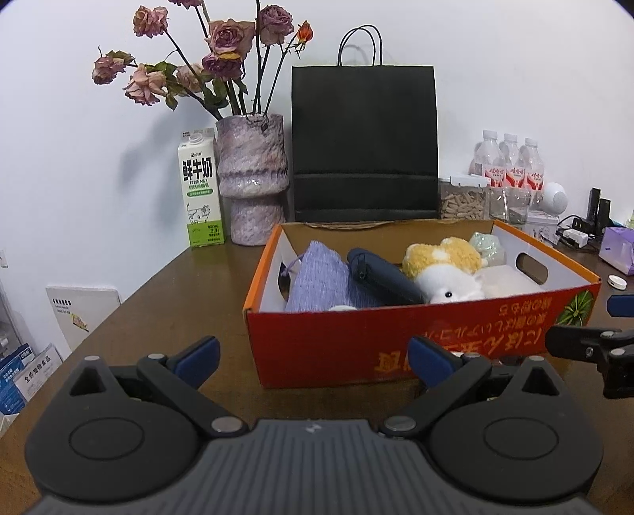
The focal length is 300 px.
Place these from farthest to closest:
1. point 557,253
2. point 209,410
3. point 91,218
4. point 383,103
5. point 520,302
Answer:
point 91,218, point 383,103, point 557,253, point 520,302, point 209,410

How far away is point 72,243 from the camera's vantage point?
710 mm

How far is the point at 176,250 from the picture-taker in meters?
0.693

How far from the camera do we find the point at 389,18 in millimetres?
456

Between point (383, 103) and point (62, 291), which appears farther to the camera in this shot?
point (62, 291)

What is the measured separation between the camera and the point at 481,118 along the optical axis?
1.724ft

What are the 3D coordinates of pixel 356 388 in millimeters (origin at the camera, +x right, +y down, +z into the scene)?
(33, 95, 211)

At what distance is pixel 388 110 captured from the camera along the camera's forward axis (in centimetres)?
44.8

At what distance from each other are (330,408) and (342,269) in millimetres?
153

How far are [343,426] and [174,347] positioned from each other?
0.260 m

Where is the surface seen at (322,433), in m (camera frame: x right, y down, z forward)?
(0.002, 0.036, 0.057)

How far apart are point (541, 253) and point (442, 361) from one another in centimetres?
29.8

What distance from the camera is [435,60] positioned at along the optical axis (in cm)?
48.6

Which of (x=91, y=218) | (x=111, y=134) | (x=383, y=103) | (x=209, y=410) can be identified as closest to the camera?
(x=209, y=410)

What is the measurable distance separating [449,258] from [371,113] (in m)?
0.299

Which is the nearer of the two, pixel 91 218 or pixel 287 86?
pixel 287 86

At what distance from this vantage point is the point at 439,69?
49.4 centimetres

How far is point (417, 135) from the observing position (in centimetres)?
45.4

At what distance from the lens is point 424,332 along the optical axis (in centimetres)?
19.1

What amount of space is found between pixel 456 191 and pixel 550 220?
0.760ft

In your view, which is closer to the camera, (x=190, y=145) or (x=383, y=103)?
(x=383, y=103)

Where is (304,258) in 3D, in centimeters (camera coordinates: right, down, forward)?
(-1.0, -0.7, 31.6)

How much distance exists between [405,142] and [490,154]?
21.7 centimetres
